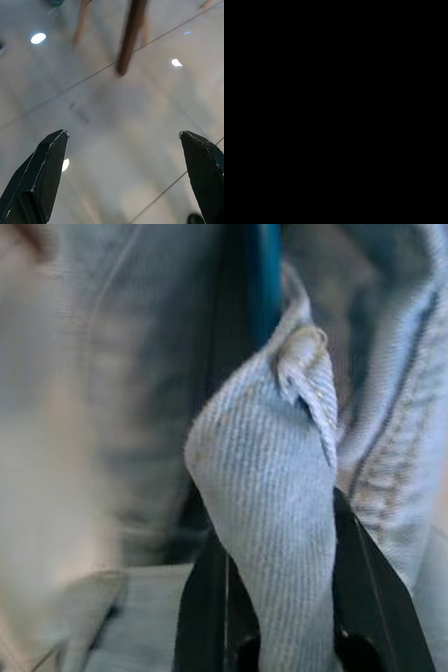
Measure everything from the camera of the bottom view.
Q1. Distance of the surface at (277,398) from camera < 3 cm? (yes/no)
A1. No.

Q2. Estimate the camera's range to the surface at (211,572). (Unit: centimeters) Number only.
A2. 6.7

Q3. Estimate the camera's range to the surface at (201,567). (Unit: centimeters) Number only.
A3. 6.9

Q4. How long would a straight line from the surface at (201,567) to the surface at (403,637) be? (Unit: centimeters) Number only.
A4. 2.8

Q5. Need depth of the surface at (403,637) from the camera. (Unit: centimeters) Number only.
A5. 6.2

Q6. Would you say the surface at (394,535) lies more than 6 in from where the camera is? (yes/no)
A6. No.

